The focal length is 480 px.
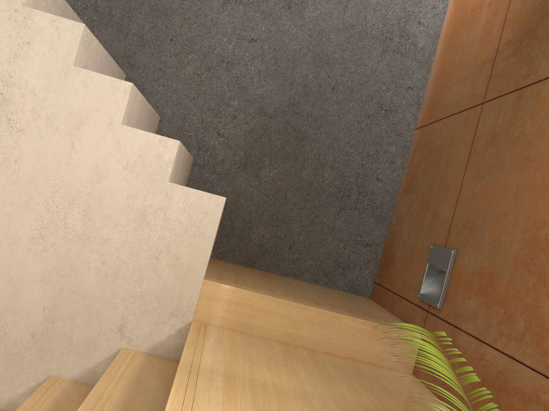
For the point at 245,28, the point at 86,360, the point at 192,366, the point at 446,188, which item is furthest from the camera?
the point at 245,28

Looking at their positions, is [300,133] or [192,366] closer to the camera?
[192,366]

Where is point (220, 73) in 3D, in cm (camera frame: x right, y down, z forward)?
(-32, -78, 281)

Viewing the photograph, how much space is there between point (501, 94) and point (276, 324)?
1.37 meters

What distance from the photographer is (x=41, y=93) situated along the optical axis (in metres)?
1.95

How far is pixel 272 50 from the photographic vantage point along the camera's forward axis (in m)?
2.84

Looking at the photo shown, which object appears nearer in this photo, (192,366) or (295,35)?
(192,366)

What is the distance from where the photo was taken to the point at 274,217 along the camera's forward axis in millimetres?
2851

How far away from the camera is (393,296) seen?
2552mm

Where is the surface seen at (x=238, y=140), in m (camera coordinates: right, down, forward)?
(-0.21, -0.39, 2.83)

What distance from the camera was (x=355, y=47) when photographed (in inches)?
114

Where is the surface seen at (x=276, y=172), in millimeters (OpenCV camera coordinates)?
(11, -198, 2850)

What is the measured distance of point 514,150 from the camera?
1.79 meters

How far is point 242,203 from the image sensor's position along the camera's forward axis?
2831mm

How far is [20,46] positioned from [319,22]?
1671mm

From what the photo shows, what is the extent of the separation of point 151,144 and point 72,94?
0.38 metres

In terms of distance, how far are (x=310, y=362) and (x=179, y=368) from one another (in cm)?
62

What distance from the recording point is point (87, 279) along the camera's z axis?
1976 millimetres

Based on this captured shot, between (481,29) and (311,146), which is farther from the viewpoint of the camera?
(311,146)

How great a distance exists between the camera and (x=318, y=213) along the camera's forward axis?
113 inches

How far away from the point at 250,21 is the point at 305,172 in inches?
37.7

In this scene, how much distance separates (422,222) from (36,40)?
196 centimetres

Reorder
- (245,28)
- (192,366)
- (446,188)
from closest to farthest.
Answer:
(192,366)
(446,188)
(245,28)
